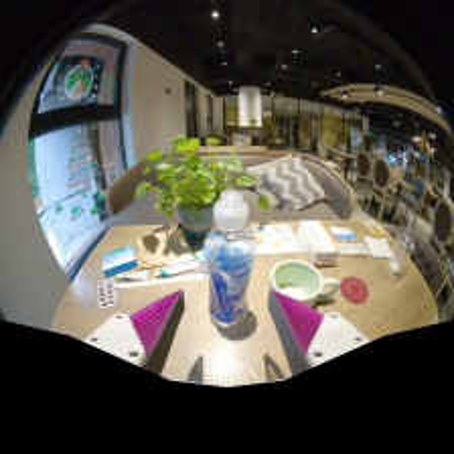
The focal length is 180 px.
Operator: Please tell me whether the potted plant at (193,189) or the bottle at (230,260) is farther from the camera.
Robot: The potted plant, by depth.
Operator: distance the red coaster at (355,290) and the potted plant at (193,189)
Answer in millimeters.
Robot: Close to 484 mm.
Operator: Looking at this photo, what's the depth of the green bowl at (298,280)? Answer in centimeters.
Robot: Maybe 34.5 cm.
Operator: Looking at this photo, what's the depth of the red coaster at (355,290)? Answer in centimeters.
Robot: I'd estimate 32.9 cm.
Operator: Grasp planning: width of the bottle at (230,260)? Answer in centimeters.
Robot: I'd put it at 5.9 cm.
